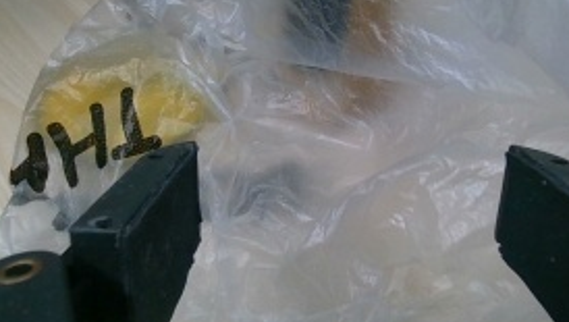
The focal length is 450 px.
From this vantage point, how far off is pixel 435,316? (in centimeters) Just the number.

16.3

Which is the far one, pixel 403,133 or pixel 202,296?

pixel 403,133

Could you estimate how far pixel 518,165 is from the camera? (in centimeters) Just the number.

9.1

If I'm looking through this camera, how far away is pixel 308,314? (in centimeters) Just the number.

16.6

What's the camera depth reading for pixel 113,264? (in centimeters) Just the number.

6.6

